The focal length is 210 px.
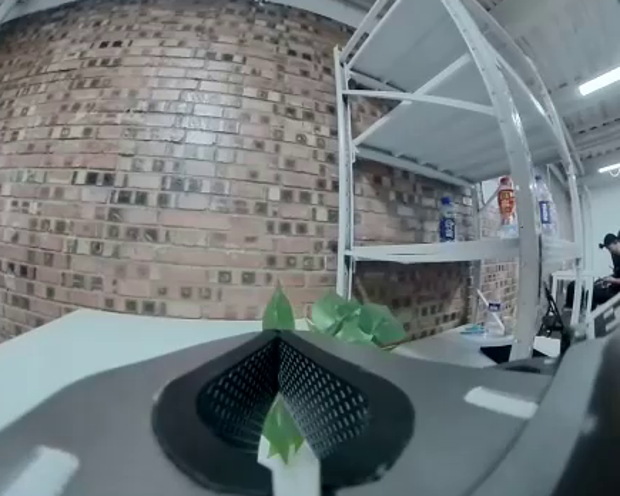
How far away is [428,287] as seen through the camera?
1.039 meters

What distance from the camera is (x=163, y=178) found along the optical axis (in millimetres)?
597

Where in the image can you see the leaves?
(341,315)

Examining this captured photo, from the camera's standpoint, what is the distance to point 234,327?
2.109ft

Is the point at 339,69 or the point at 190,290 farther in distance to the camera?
the point at 339,69

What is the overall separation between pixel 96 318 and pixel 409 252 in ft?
2.989

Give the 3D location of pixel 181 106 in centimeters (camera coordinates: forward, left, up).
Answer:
(61.0, 46.6, 52.8)

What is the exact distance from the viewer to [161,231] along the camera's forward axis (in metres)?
0.597

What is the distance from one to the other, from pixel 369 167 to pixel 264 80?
594mm

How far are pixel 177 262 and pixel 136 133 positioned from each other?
19.68 inches

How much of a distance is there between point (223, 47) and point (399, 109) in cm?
79.3

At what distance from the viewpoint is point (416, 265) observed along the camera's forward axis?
1.006 metres

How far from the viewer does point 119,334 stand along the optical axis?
1.419 ft

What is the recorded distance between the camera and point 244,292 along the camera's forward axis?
701 mm

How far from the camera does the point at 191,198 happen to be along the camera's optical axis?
25.01 inches

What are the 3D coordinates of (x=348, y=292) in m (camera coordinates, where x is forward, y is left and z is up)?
(0.782, -0.140, -0.163)

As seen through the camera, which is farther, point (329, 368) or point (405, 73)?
point (405, 73)

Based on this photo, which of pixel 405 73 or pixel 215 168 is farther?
pixel 405 73
